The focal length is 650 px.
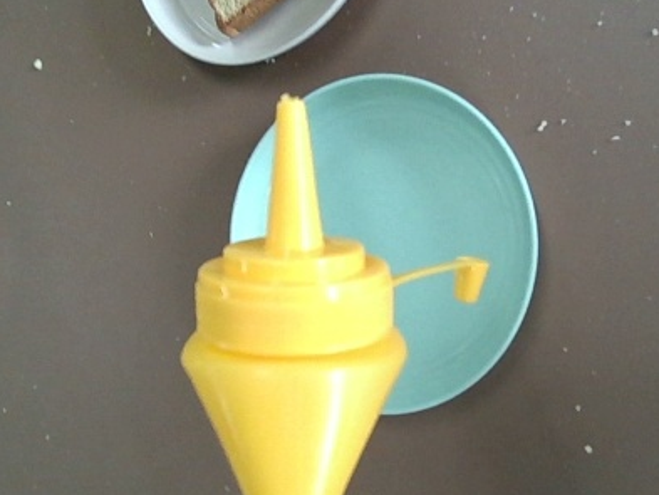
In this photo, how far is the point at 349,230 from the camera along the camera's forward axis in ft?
1.348

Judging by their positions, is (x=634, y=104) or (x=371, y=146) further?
(x=371, y=146)

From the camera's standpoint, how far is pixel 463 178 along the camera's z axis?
370 millimetres

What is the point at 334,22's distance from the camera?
1.362 feet

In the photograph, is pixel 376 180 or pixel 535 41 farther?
pixel 376 180

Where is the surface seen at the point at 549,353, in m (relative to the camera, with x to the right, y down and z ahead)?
(0.123, 0.059, 0.357)

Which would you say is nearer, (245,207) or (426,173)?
(426,173)

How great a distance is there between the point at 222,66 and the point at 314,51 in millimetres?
75

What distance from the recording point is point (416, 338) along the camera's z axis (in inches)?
15.28

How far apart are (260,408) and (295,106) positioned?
55 mm

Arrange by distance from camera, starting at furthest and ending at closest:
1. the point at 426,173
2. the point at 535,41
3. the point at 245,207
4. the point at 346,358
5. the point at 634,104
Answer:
1. the point at 245,207
2. the point at 426,173
3. the point at 535,41
4. the point at 634,104
5. the point at 346,358

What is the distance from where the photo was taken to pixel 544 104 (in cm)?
35.4

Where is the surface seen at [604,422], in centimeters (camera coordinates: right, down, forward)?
(14.9, 9.4, 34.3)

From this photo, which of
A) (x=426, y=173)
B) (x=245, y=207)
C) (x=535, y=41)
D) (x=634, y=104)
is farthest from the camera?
(x=245, y=207)

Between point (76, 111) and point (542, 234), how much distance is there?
383mm

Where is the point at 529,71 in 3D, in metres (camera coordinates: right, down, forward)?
(0.110, -0.097, 0.357)

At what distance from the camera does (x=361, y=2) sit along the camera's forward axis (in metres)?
0.406

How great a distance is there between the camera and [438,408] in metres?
0.390

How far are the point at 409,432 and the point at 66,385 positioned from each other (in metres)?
0.314

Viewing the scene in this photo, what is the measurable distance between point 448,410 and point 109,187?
31.4cm

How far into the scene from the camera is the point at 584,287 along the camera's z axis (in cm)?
34.6

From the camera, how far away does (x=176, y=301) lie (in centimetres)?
48.9

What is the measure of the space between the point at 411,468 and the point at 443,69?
244 mm
